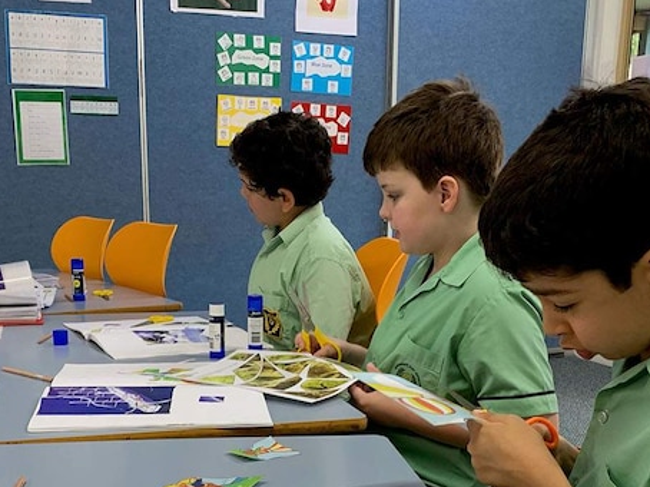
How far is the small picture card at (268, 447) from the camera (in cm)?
105.0
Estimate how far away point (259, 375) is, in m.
1.409
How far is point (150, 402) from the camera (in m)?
1.262
